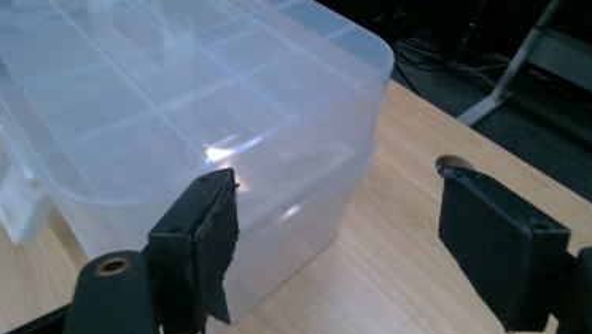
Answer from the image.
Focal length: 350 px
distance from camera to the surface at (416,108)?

46.1 centimetres

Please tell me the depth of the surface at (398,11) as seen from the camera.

177.8 centimetres

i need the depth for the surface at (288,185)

19.7 centimetres

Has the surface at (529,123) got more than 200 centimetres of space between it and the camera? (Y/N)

N

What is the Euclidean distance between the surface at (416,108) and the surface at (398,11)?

155.3 centimetres

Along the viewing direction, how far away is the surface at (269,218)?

19.7 centimetres

